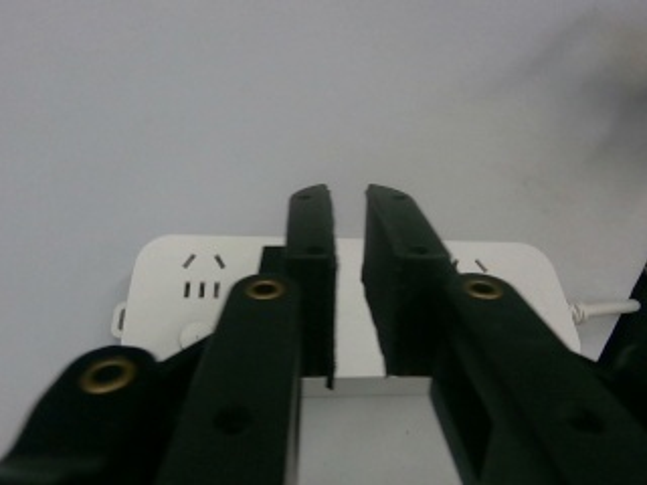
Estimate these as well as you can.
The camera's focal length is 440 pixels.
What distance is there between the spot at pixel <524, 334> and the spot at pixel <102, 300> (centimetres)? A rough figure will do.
21
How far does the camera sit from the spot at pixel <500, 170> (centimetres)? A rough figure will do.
30
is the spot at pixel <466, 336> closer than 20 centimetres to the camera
Yes
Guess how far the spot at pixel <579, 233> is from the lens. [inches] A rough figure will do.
11
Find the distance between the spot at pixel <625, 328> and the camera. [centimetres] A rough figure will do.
25
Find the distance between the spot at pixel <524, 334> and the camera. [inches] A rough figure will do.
3
